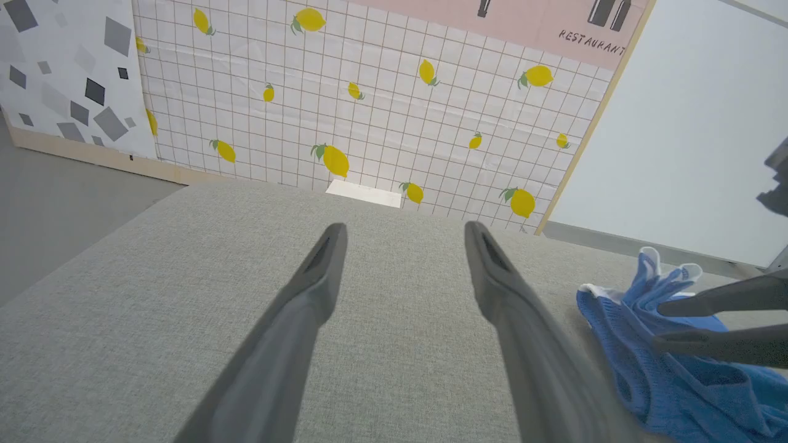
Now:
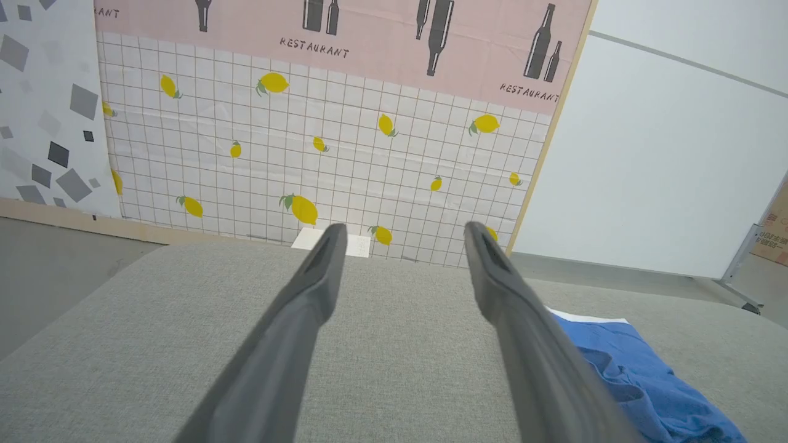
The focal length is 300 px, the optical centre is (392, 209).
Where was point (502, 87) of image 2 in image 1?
[562, 34]
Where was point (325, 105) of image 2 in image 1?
[363, 47]
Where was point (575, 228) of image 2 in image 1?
[618, 201]
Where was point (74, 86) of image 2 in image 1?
[108, 19]
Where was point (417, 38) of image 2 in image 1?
out of view
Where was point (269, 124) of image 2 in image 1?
[304, 67]
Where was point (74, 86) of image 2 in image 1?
[107, 19]
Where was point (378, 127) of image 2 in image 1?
[418, 74]
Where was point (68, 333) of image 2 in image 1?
[105, 258]
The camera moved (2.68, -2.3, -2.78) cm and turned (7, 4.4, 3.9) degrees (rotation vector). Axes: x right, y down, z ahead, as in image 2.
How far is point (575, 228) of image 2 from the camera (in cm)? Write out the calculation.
Same point in image 1: (618, 201)
Lens distortion: small
Corrected for the turn = (618, 201) rotated by (-7, -4.4, -3.9) degrees = (584, 223)
Parallax in x = 584 - 575 = 9 px, too small to triangulate
Depth ~ 117.9 cm
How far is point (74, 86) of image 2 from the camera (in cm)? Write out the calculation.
Same point in image 1: (107, 19)
Lens distortion: too large to triangulate
Depth ~ 76.3 cm
